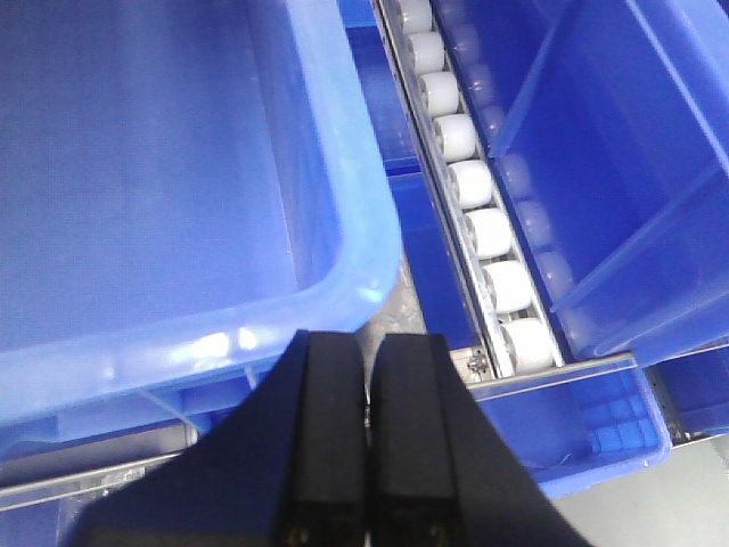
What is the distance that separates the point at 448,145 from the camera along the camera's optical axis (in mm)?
375

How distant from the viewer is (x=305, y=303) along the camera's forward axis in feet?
0.45

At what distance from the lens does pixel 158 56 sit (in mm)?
370

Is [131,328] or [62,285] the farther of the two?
[62,285]

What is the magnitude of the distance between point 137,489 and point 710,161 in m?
0.20

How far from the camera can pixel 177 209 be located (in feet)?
1.05

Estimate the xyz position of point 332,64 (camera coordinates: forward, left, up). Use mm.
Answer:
(163, 6, 53)

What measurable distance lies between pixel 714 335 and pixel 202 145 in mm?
281

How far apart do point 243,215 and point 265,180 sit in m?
0.03

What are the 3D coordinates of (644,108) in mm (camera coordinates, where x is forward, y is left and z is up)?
(214, -110, 53)

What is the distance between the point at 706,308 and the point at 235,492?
223 mm

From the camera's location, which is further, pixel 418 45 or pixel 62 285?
pixel 418 45

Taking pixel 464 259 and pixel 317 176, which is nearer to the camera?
pixel 317 176

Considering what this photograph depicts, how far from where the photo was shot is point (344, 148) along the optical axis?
6.00 inches

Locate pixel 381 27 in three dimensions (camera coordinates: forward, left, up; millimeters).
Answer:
(422, -22, 165)

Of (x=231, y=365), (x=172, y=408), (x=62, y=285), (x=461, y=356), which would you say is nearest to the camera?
(x=231, y=365)

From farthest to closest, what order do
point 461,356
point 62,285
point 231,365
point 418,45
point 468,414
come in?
1. point 418,45
2. point 461,356
3. point 62,285
4. point 231,365
5. point 468,414

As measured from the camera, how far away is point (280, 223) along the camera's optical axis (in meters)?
0.32

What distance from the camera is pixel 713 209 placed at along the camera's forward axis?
191 mm

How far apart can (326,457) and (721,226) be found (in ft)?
0.57

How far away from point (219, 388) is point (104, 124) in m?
0.23

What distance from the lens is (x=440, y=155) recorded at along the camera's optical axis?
1.234 feet

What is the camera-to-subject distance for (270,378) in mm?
98
